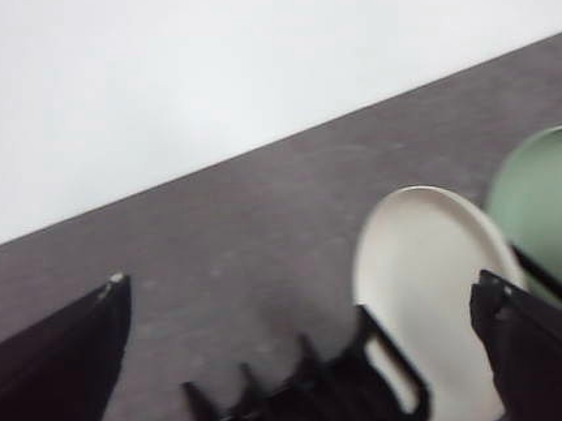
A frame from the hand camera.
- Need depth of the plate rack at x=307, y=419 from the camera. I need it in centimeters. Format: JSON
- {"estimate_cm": 54.9}
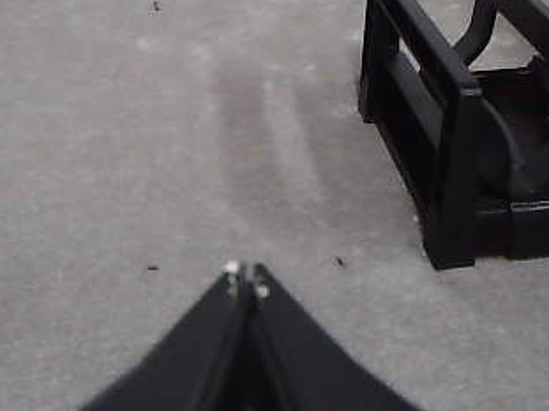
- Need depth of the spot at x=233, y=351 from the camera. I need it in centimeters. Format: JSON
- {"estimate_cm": 10.8}
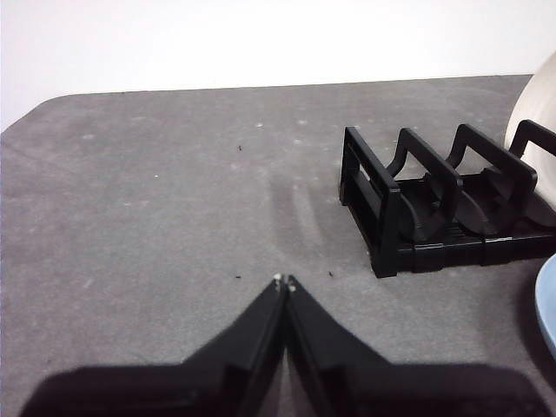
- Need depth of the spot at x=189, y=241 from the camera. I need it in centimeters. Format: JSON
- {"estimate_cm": 34.5}
